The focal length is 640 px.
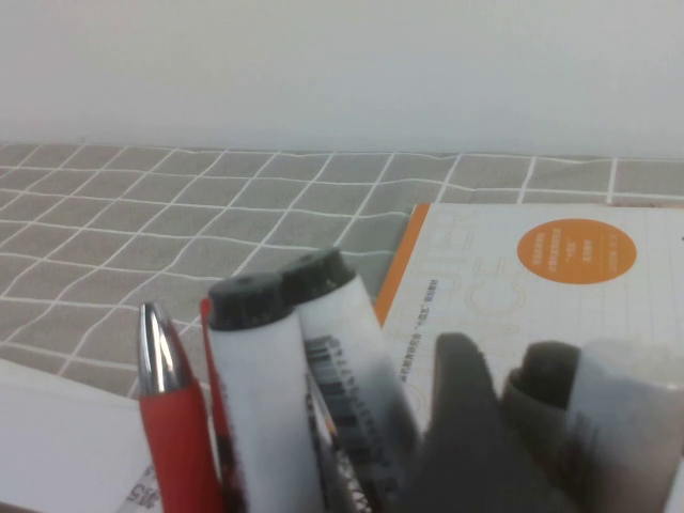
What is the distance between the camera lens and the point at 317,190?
435 millimetres

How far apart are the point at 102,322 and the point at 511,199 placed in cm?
24.2

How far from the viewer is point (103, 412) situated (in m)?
0.252

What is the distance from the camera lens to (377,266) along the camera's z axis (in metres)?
0.350

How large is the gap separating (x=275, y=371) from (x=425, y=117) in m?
0.372

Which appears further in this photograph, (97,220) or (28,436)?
(97,220)

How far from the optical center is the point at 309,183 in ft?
1.462

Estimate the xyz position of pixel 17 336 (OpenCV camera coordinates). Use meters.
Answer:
(-0.169, 0.039, 0.349)

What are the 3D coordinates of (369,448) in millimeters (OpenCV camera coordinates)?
(6, 33, 115)

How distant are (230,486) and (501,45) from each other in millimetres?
359

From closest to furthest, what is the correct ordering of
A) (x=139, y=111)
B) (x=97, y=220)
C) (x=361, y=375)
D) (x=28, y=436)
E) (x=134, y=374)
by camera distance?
(x=361, y=375) → (x=28, y=436) → (x=134, y=374) → (x=97, y=220) → (x=139, y=111)

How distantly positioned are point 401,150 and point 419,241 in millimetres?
144

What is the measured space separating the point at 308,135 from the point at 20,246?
217 mm

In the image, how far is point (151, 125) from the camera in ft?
1.786

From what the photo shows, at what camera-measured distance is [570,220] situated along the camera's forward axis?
0.336 meters

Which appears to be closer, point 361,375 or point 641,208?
point 361,375

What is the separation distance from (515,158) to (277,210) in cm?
15.9

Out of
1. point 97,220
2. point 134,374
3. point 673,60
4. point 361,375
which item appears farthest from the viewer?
point 97,220

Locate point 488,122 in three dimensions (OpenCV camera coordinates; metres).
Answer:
(0.104, -0.095, 0.435)

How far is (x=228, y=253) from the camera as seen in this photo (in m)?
0.386

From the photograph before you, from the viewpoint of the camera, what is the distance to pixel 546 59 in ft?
1.307

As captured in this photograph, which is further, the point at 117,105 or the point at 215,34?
the point at 117,105

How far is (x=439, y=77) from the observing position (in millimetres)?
430
